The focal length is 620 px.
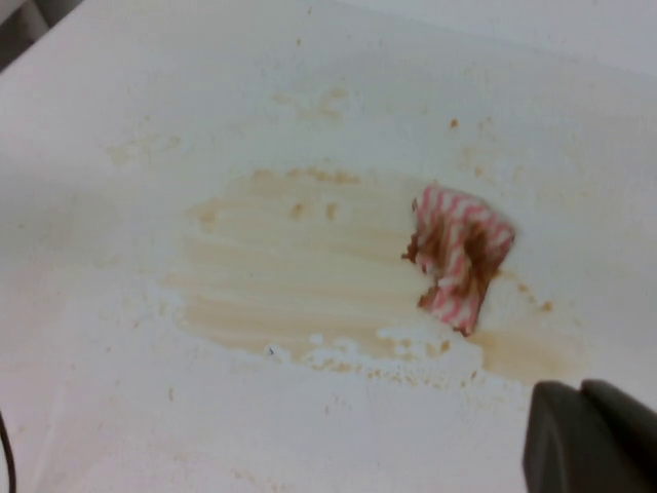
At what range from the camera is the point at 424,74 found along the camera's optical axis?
0.634m

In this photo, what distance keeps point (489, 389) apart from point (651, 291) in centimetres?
15.1

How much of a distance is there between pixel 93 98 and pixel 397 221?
359 mm

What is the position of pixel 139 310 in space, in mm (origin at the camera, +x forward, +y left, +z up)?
(500, 145, -46)

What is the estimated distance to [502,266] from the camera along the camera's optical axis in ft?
1.626

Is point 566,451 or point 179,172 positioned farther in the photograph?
point 179,172

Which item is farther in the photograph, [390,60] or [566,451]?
[390,60]

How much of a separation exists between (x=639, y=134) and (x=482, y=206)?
7.13 inches

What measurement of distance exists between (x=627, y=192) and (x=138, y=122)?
464mm

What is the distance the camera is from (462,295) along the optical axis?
18.42 inches

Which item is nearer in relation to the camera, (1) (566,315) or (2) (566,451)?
(2) (566,451)

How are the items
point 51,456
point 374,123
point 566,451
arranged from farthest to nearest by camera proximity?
point 374,123
point 51,456
point 566,451

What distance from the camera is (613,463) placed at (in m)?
0.083

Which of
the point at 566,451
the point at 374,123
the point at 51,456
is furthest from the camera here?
the point at 374,123

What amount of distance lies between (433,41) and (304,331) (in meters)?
0.362

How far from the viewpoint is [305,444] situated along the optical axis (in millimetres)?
429

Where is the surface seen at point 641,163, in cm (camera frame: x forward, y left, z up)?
(54.5, -27.9, 7.8)

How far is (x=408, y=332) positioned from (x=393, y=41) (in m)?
0.347

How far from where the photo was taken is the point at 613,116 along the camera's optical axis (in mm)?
578

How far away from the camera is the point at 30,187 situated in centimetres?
59.3

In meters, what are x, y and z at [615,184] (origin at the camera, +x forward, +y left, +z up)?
(0.535, -0.253, 0.060)

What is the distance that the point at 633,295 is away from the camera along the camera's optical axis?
471mm

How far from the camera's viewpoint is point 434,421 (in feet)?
1.412
